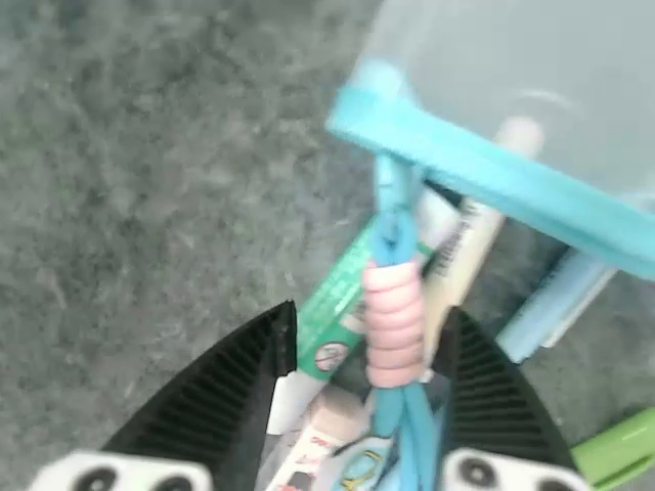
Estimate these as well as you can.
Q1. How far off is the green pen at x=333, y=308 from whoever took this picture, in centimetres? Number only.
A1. 12.8

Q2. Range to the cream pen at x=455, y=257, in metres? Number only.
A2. 0.132

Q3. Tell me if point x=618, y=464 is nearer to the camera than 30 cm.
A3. yes

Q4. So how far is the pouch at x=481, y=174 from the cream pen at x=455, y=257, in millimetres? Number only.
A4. 36

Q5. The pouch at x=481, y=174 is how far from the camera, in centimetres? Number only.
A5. 10.2

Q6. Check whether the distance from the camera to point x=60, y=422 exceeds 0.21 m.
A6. no

